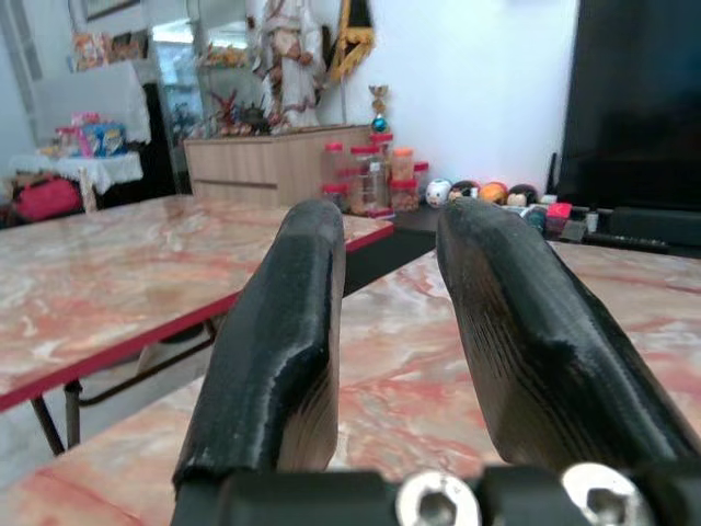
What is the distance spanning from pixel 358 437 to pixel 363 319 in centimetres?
20.2

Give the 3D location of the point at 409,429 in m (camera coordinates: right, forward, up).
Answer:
(0.046, 0.337, -0.131)

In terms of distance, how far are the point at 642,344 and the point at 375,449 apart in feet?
0.98

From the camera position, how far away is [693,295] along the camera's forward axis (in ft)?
1.75

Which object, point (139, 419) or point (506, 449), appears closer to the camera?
point (506, 449)

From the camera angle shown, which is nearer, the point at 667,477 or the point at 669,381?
the point at 667,477

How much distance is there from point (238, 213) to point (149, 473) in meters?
0.89

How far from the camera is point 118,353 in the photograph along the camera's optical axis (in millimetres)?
520

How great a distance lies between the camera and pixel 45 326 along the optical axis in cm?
56.9

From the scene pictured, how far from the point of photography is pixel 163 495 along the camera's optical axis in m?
0.29

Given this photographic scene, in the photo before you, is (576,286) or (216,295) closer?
(576,286)

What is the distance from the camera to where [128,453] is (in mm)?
334

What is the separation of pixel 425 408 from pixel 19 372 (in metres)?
0.42

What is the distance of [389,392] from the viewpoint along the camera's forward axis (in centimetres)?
38.2

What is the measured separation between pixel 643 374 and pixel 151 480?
1.082 ft

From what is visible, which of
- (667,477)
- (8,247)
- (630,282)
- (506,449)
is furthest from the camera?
(8,247)

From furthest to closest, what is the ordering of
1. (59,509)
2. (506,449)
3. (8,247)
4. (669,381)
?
(8,247) > (669,381) > (59,509) > (506,449)

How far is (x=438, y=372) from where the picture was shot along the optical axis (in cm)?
40.8

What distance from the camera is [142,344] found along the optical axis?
0.55 meters

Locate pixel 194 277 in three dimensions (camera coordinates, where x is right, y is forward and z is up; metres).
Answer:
(-0.252, 0.716, -0.032)

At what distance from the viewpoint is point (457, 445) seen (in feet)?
1.04

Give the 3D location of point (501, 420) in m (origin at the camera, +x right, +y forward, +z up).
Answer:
(0.026, 0.076, -0.028)

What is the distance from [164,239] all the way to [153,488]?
2.381ft
